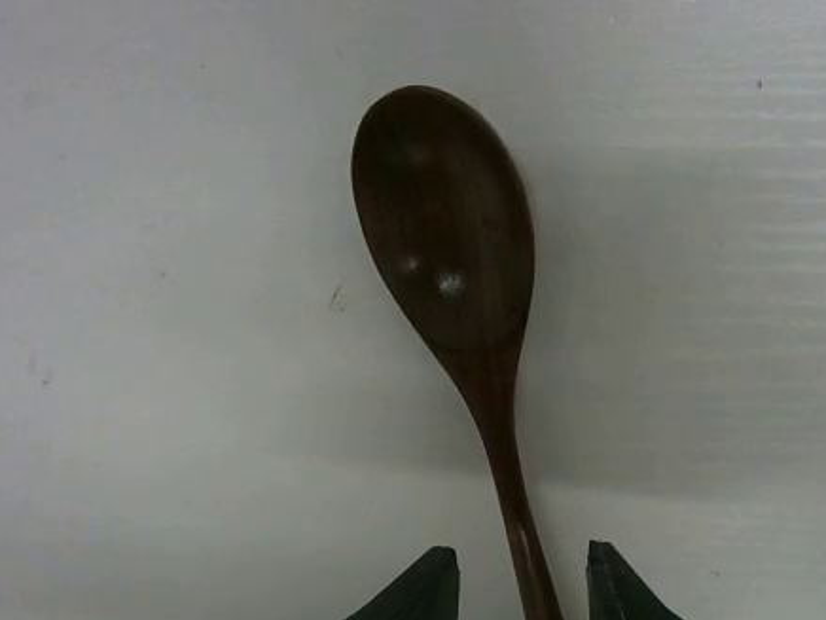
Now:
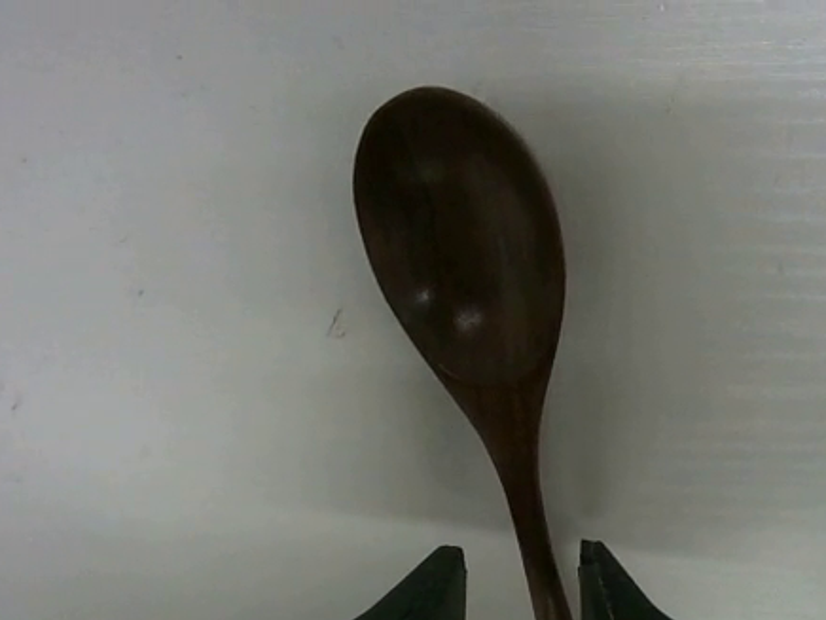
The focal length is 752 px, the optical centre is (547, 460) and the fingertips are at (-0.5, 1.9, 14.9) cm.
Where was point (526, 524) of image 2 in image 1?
[503, 471]
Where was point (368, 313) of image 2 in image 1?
[365, 290]
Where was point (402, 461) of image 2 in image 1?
[391, 419]
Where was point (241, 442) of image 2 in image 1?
[248, 406]
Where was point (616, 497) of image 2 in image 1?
[583, 453]
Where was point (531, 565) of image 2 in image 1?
[506, 505]
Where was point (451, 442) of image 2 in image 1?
[435, 400]
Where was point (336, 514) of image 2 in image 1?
[329, 469]
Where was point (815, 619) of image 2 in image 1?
[766, 566]
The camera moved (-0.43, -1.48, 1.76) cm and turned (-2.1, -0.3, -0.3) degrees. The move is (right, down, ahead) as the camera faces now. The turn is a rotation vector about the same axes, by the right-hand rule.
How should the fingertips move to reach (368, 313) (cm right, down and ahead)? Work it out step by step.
Same point in image 1: (365, 290)
Lens distortion: small
With the camera's turn undone = (365, 290) rotated by (2.1, 0.3, 0.3) degrees = (369, 260)
Parallax in y = 260 - 313 = -53 px
Pixels from centre = 260 - 460 = -200 px
Depth = (focal length * move down - pixels from centre * move ahead) / parallax = (752 * (-1.48) - (-200) * 1.76) / (-53) = (-1112.96 - (-352)) / (-53) = -760.96 / (-53) = 14.4 cm
Right of the camera = (x - centre x) * depth / focal length = (368 - 547) * 14.4 / 752 = -3.4 cm
Down from the camera = (y - centre y) * depth / focal length = (313 - 460) * 14.4 / 752 = -2.8 cm
From the fingertips = (right, down, depth) - fingertips = (-3.4, -2.8, 14.4) - (-0.5, 1.9, 14.9) = (-2.9, -4.7, -0.5) cm
Would closing now pinch that exact spot? no
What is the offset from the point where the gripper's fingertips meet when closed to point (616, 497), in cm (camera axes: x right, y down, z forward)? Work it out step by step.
Same point in image 1: (583, 453)
Lens distortion: small
With the camera's turn undone = (583, 453) rotated by (2.1, 0.3, 0.3) degrees = (587, 426)
Parallax in y = 426 - 497 = -71 px
Pixels from centre = 426 - 460 = -34 px
Depth = (focal length * move down - pixels from centre * move ahead) / parallax = (752 * (-1.48) - (-34) * 1.76) / (-71) = (-1112.96 - (-59.84)) / (-71) = -1053.12 / (-71) = 14.8 cm
Right of the camera = (x - centre x) * depth / focal length = (616 - 547) * 14.8 / 752 = 1.4 cm
Down from the camera = (y - centre y) * depth / focal length = (497 - 460) * 14.8 / 752 = 0.7 cm
From the fingertips = (right, down, depth) - fingertips = (1.4, 0.7, 14.8) - (-0.5, 1.9, 14.9) = (1.9, -1.2, -0.1) cm
Would closing now pinch that exact spot? maybe
